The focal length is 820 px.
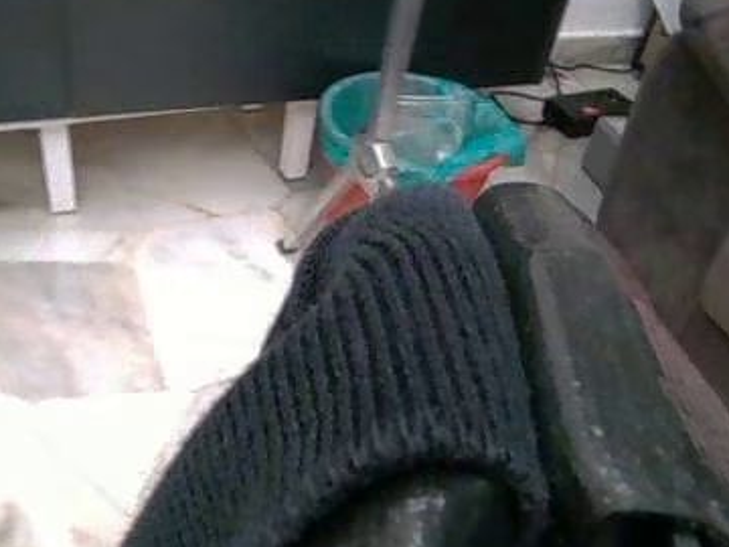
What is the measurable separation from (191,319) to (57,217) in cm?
30.2

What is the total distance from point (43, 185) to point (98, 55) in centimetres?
35.8

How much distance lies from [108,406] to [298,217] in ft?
1.56

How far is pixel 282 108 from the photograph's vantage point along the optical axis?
1.56 meters

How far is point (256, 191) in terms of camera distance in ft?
4.52

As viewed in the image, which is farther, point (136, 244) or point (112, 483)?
point (136, 244)

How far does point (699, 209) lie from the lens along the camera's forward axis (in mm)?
940

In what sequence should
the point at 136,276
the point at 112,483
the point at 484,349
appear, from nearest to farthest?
the point at 484,349
the point at 112,483
the point at 136,276

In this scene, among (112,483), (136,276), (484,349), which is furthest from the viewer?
(136,276)

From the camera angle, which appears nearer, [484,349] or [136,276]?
[484,349]

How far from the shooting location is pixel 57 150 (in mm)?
1172

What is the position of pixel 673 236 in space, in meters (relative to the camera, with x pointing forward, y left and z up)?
(0.988, -0.372, 0.046)

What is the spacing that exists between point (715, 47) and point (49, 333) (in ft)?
2.87

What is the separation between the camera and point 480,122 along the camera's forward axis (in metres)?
1.15

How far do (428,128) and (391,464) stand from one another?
1.04 meters

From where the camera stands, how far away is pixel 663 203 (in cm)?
99.6

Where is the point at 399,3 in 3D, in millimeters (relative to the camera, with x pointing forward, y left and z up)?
(811, -35, 271)

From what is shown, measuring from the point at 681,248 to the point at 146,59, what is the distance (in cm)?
71.0

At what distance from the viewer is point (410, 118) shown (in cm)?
108.2

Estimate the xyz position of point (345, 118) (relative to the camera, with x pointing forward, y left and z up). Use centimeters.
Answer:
(115.0, 2.7, 22.0)

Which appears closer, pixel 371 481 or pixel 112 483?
pixel 371 481

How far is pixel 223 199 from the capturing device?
52.91 inches

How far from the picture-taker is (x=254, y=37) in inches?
43.00
